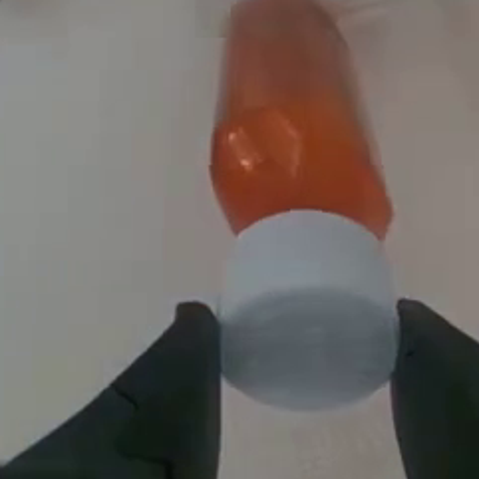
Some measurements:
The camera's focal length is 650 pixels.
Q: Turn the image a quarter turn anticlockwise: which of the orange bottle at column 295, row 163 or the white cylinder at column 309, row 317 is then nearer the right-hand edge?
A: The white cylinder.
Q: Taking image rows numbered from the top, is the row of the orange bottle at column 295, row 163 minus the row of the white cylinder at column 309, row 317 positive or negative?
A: Negative.
